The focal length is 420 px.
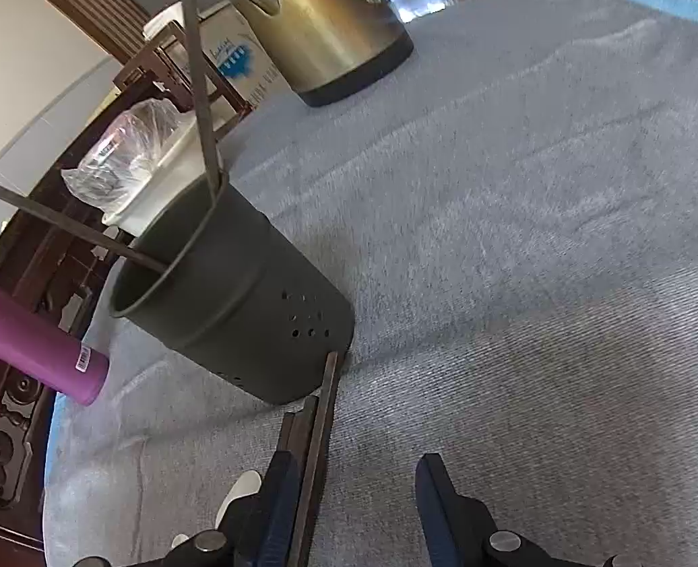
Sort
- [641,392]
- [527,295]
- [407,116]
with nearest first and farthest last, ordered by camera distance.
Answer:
[641,392]
[527,295]
[407,116]

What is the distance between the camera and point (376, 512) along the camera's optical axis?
147 mm

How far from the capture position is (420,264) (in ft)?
0.71

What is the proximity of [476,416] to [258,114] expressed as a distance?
0.59 metres

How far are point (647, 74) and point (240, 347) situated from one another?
308 millimetres

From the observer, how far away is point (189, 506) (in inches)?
8.06

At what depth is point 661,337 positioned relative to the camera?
12.2cm

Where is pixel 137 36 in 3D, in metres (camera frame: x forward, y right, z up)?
(2.140, -1.375, 1.715)

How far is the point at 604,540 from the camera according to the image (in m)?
0.10

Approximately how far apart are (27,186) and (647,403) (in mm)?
2002

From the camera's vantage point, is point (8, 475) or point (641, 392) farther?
point (8, 475)

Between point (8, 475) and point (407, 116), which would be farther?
point (8, 475)

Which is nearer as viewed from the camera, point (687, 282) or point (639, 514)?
point (639, 514)

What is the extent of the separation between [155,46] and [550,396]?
173.3cm

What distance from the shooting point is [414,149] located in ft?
0.94

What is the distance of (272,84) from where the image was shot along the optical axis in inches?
83.99

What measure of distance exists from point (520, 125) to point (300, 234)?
6.78 inches

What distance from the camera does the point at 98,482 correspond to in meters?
0.28

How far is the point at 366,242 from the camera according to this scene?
25.3 cm

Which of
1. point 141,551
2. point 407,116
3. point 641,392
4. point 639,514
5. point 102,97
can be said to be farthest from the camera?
point 102,97

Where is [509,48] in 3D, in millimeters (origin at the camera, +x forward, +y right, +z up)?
(317, 142, 222)

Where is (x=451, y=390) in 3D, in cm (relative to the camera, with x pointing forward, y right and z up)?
(16.2, 4.2, -4.3)

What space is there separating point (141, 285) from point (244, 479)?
0.11 m
